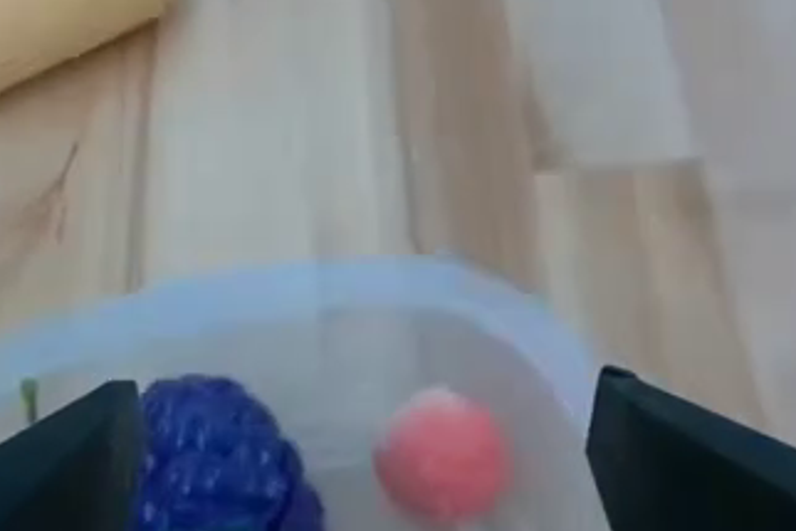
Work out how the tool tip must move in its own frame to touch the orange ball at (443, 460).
right: 2.3 centimeters, down: 4.0 centimeters and forward: 5.0 centimeters

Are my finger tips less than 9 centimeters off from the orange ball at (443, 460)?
yes

